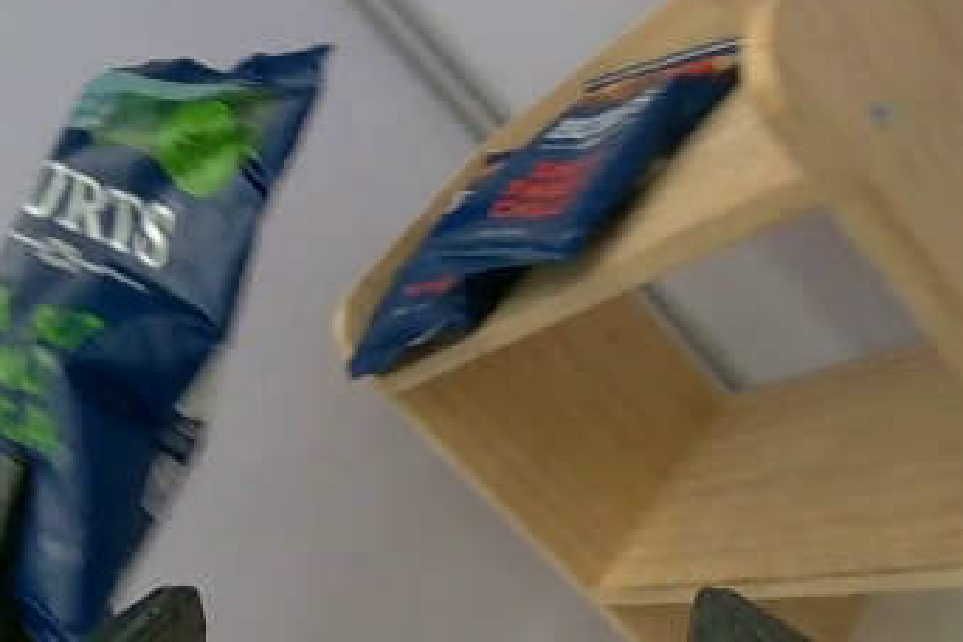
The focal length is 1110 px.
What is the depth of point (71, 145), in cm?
34.2
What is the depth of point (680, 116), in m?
0.56
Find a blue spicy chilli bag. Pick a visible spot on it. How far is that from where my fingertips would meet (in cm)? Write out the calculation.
Where the fingertips would meet: pixel (439, 617), depth ≈ 14.9 cm
Blue spicy chilli bag: pixel (108, 308), depth ≈ 31.3 cm
Ahead = object depth − fingertip depth = 31.3 − 14.9 = 16.4 cm
Right of the fingertips ≈ -9.6 cm
Down from the fingertips ≈ -6.6 cm
Straight-line distance = √(ahead² + right² + down²) = √(16.4² + (-9.6)² + (-6.6)²) = 20.1 cm
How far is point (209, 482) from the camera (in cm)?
83.0
